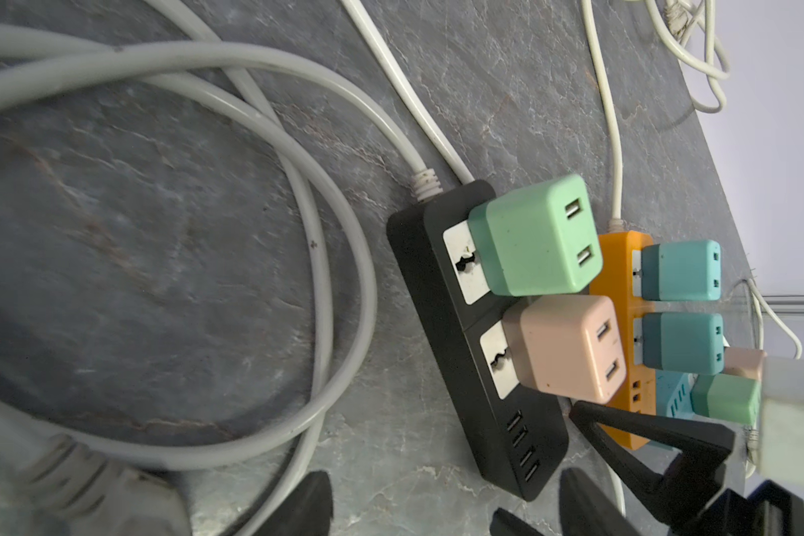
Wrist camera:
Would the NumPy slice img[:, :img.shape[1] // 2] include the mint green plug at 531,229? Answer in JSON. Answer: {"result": "no"}
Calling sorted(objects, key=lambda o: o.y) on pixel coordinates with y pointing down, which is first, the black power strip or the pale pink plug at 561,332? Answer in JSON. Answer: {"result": "the pale pink plug"}
